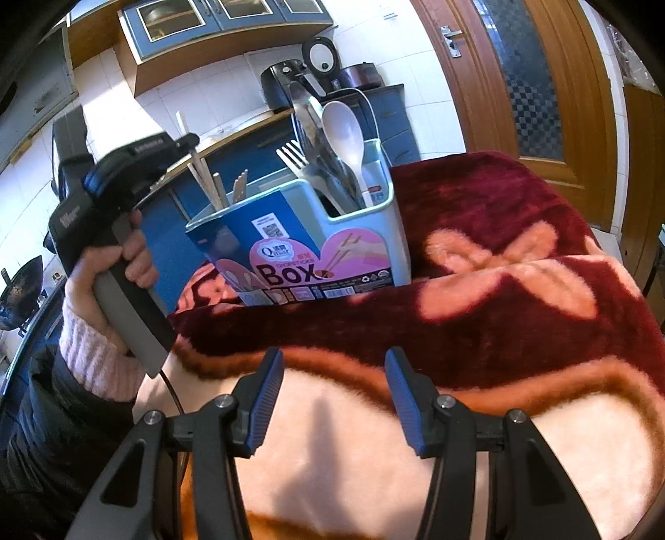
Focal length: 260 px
(1) Tell me how far into the scene the plastic utensil box seen at <333, 233> sits, measured from the camera. A rough figure will do.
Solution: 178 millimetres
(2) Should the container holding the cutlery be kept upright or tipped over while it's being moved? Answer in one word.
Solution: Upright
(3) distance the point at <354, 165> and the plastic utensil box seen at <333, 233>
A rough figure will do.
Solution: 59 millimetres
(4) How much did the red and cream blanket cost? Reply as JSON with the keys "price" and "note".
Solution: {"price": null, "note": "The photo doesn't show what the blanket cost."}
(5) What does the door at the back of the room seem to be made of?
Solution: It seems to be made of brown wood with a patterned glass panel.
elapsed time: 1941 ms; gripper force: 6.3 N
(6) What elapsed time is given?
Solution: 1941 ms
